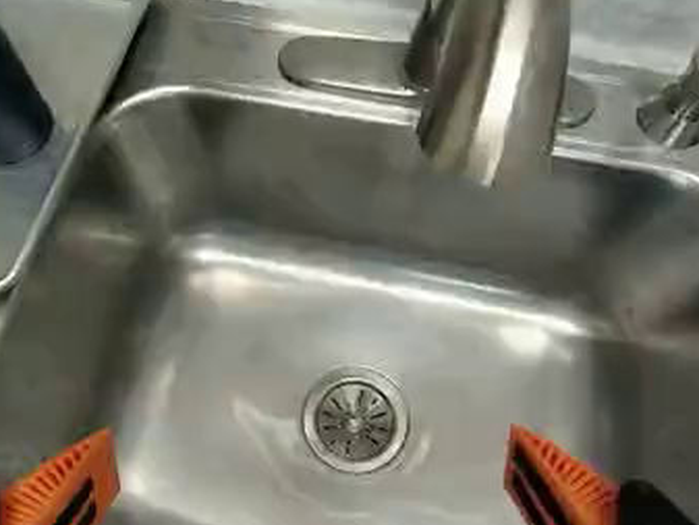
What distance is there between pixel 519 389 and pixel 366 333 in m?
0.178

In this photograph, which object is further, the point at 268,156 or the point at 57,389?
the point at 268,156

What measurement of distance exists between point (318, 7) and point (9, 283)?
35.3 centimetres

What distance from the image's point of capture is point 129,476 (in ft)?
1.537

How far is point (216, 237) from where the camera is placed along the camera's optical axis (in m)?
0.566

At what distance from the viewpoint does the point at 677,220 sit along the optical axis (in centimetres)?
44.4

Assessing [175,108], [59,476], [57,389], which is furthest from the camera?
[175,108]

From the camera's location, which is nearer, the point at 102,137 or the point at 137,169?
the point at 102,137

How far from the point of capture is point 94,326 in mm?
436

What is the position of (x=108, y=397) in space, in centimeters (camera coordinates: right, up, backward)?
(-24.5, -13.7, -47.4)

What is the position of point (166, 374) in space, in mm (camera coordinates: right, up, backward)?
(-200, -123, -518)

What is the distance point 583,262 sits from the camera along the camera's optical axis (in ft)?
1.696

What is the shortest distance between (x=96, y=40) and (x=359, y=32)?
8.97 inches

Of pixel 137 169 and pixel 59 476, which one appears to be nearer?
pixel 59 476

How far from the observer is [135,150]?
17.43 inches

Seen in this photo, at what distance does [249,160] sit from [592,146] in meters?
0.295

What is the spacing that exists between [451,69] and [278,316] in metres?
0.406

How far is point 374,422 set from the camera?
531mm

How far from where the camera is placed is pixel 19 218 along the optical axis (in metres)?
0.353

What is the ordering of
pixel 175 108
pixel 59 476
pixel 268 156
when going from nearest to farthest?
pixel 59 476
pixel 175 108
pixel 268 156

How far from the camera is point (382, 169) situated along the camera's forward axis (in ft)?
1.539

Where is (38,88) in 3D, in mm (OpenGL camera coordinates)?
(-259, 144, -413)

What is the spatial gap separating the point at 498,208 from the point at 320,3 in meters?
0.247
